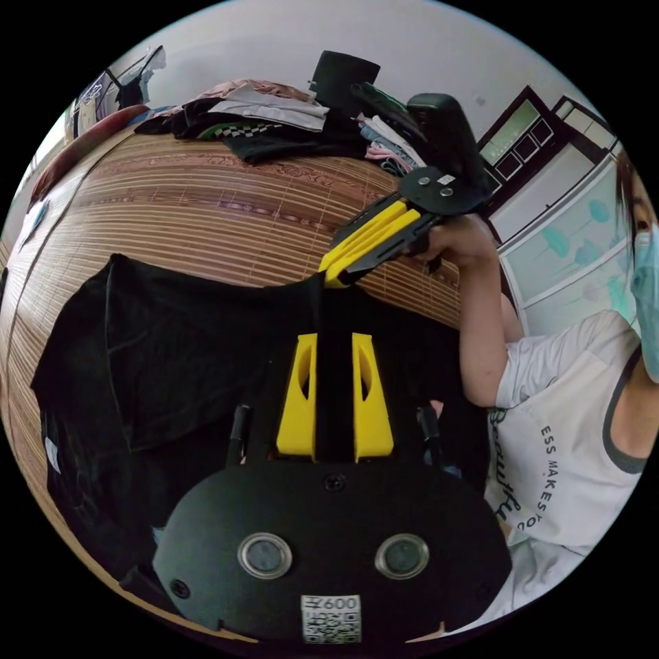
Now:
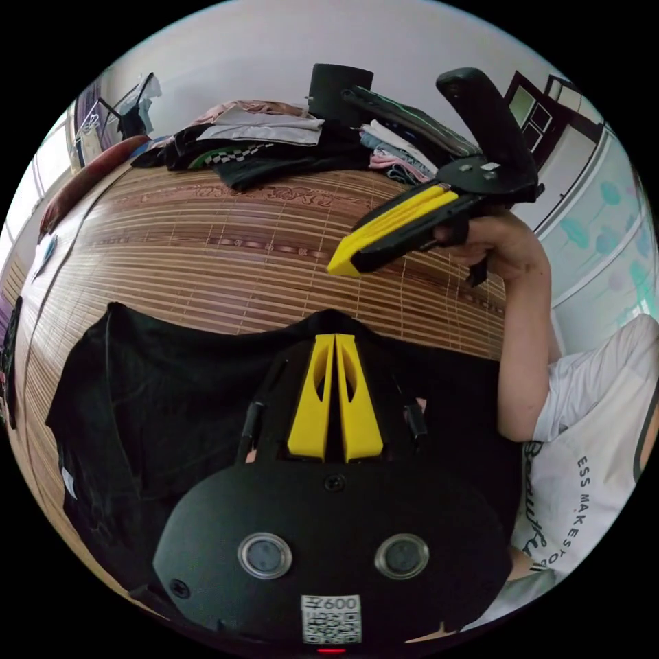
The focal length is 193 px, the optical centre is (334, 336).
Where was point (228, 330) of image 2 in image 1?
[237, 279]
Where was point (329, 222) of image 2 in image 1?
[330, 200]
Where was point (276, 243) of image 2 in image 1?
[282, 212]
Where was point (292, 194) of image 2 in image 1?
[299, 172]
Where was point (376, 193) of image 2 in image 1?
[370, 181]
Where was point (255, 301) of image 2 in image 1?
[263, 257]
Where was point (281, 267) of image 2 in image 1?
[286, 232]
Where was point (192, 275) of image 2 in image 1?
[203, 231]
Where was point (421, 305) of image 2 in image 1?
[401, 277]
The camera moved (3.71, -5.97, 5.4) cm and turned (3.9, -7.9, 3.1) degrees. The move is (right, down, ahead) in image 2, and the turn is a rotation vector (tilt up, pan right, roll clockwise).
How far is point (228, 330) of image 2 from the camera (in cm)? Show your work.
Same point in image 1: (237, 279)
Lens distortion: too large to triangulate
Depth by eye: about 28.1 cm
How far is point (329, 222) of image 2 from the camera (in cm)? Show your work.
Same point in image 1: (330, 200)
Lens distortion: too large to triangulate
Depth by eye: about 35.4 cm
